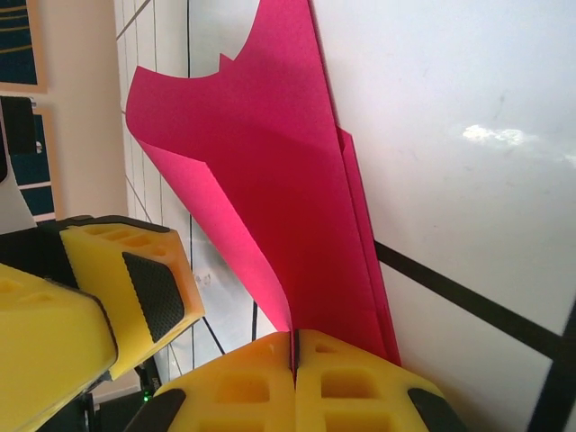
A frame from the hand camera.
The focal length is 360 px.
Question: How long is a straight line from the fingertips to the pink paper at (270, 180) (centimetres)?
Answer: 4.9 cm

